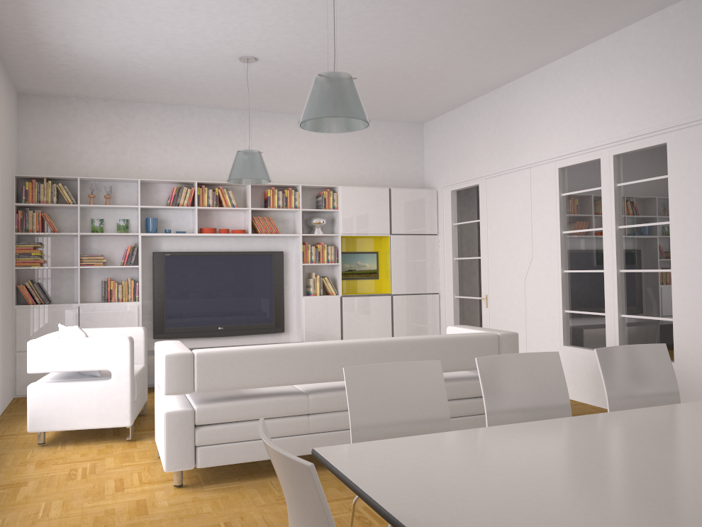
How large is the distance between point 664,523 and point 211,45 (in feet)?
18.2

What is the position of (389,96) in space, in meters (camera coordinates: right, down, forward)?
(0.48, -2.08, 7.80)

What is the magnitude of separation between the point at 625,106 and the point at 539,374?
3.63 meters

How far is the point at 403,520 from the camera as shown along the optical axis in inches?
61.8

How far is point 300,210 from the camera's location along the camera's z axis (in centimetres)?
820

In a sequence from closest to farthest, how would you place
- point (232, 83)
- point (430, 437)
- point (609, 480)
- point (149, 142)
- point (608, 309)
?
point (609, 480) → point (430, 437) → point (608, 309) → point (232, 83) → point (149, 142)

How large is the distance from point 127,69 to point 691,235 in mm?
5600

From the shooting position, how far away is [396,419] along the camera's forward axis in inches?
108

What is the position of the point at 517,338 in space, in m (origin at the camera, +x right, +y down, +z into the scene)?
(1.27, 0.57, 4.82)

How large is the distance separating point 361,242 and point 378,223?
41 cm

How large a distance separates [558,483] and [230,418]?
2.61m

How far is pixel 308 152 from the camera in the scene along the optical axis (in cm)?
864

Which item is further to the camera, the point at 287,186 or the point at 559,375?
the point at 287,186

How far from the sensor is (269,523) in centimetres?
338

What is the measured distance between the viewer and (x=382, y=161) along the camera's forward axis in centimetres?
904

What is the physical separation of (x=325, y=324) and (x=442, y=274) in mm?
1826

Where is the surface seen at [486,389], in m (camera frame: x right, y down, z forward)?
(0.62, 0.58, 2.91)

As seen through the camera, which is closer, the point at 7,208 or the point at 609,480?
the point at 609,480

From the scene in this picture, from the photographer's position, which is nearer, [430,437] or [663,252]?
[430,437]

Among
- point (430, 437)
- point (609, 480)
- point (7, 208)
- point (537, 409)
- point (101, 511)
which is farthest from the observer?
point (7, 208)

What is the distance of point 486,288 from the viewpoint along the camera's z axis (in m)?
7.80

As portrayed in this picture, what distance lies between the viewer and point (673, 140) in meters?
5.20

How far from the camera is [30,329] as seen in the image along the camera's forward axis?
7.02 m
